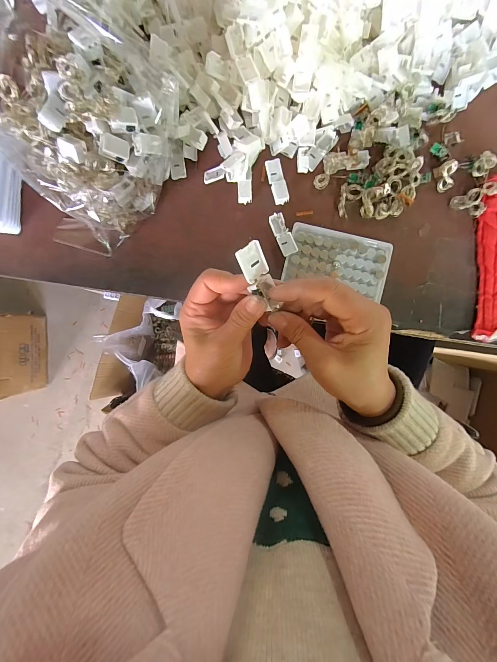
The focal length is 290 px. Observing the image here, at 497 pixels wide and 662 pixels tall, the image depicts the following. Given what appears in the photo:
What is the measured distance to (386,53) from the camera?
33.6 cm

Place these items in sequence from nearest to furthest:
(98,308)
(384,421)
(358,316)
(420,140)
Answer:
(358,316) → (384,421) → (420,140) → (98,308)

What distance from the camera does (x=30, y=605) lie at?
159mm

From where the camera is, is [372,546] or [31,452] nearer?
[372,546]

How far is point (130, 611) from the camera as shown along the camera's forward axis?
16.9 cm

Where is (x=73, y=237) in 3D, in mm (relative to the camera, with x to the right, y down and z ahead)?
(-228, -122, 376)

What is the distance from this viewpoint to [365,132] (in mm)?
363

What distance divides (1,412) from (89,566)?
4.128ft

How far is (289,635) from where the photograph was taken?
149 mm

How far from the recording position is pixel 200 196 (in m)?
0.38

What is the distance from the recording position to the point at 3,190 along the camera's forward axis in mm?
359

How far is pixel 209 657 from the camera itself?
0.432 ft

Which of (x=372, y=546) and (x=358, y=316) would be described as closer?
(x=372, y=546)

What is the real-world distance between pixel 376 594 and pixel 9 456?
1413 mm

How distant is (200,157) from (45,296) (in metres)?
1.02

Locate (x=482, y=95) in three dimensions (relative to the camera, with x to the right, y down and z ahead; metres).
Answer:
(0.312, -0.315, 0.385)

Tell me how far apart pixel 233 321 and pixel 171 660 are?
0.620ft

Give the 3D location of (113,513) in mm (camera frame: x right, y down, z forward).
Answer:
(-95, 129, 205)

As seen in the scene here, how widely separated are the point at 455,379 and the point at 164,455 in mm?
1089

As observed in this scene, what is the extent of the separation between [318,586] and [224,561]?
57 millimetres

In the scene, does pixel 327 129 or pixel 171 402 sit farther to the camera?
pixel 327 129

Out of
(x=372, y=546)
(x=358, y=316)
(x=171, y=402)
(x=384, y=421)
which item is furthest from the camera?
(x=171, y=402)

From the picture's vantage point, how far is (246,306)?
0.23 metres
